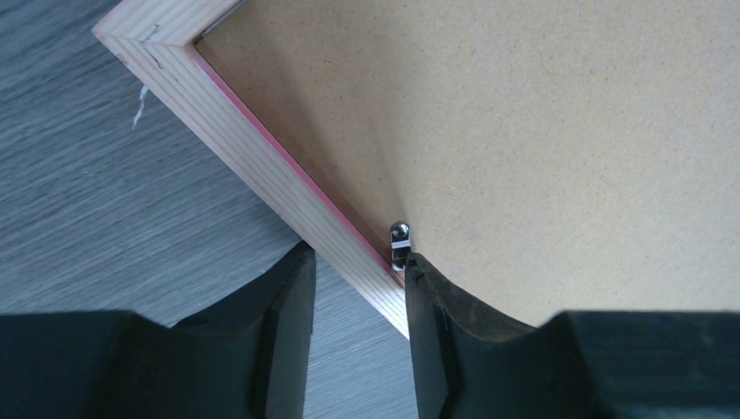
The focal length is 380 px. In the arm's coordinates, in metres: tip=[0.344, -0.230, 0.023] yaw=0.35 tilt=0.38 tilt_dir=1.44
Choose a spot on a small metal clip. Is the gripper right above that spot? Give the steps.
Small metal clip: pixel (399, 230)
Spot straight below the gripper: (358, 244)
Gap right in the picture ≈ 0.018 m
Gap up in the picture ≈ 0.004 m
Picture right, in the arm's axes = (cos(yaw), sin(yaw)) = (cos(0.35), sin(0.35)) = (0.939, 0.343)
Picture up, in the arm's axes = (-sin(yaw), cos(yaw)) = (-0.343, 0.939)
Move = gap right × picture right + gap up × picture up = 0.018 × (0.939, 0.343) + 0.004 × (-0.343, 0.939) = (0.016, 0.010) m
New position = tip + move = (0.344, -0.230) + (0.016, 0.010) = (0.360, -0.220) m
Distance to move = √(0.016² + 0.010²) = 0.019 m
Lined up (within 0.02 m)? 0.019 < 0.02, so yes
